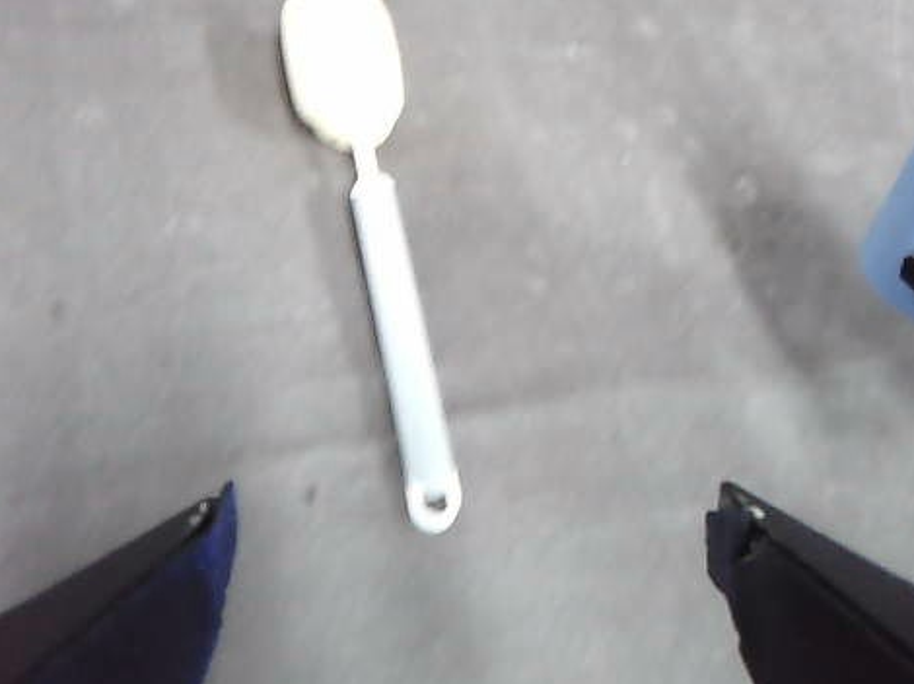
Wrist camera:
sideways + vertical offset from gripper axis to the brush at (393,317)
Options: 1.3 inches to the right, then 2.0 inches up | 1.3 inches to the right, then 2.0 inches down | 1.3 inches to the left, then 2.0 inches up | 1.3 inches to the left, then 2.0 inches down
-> 1.3 inches to the left, then 2.0 inches down
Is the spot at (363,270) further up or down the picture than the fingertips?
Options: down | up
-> up
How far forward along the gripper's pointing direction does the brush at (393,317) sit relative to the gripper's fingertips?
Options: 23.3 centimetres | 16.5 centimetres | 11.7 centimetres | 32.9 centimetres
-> 23.3 centimetres
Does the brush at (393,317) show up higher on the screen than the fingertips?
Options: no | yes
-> yes
